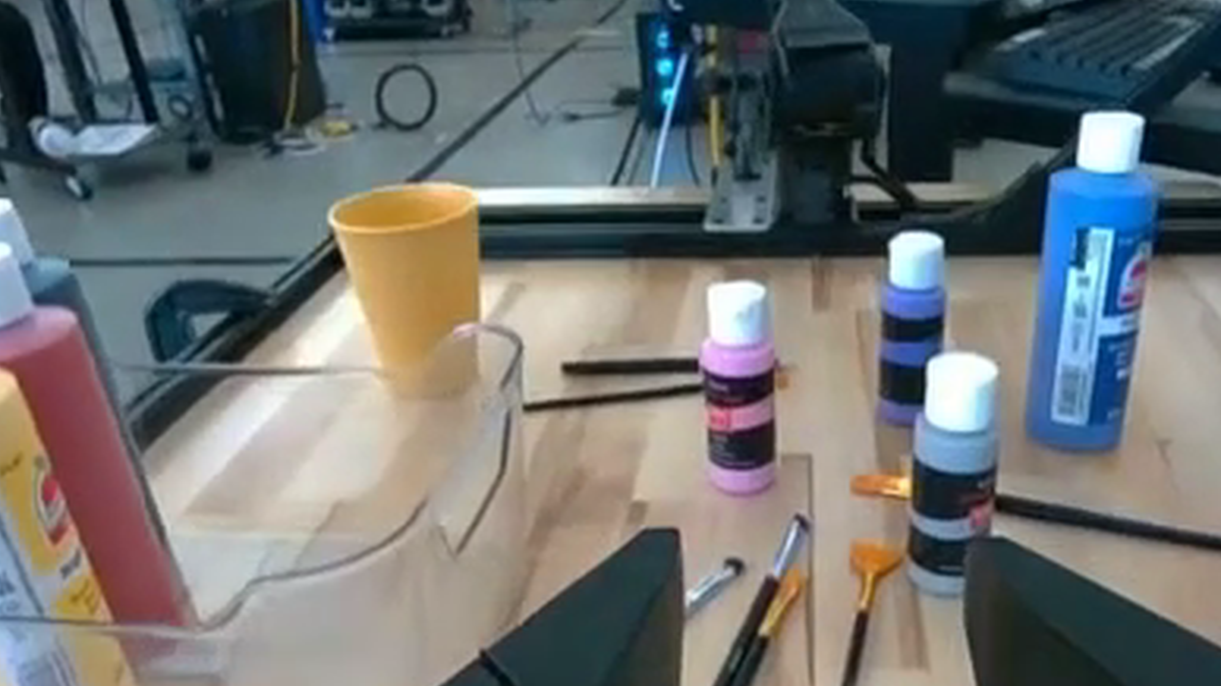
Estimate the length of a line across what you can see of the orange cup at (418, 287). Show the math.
Real size ≈ 6.6 cm
Edges: (352, 290), (475, 286)
Apparent size = √((475 − 352)² + (290 − 286)²) = 123 px
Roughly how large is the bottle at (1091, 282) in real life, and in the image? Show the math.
Real size ≈ 16.2 cm
Edges: (1071, 449), (1113, 112)
Apparent size = √((1113 − 1071)² + (449 − 112)²) = 340 px
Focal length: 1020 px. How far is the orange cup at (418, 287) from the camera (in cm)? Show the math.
Distance = focal length × real size / apparent size = 1020 × 6.6 / 123 = 54.7 cm
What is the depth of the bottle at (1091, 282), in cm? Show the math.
Distance = focal length × real size / apparent size = 1020 × 16.2 / 340 = 48.6 cm
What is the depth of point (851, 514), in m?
0.459
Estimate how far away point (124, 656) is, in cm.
31.9
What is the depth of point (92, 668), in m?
0.320
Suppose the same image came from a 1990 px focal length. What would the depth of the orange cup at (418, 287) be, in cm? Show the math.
Distance = focal length × real size / apparent size = 1990 × 6.6 / 123 = 106.8 cm
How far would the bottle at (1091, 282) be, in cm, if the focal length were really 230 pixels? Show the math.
Distance = focal length × real size / apparent size = 230 × 16.2 / 340 = 11.0 cm
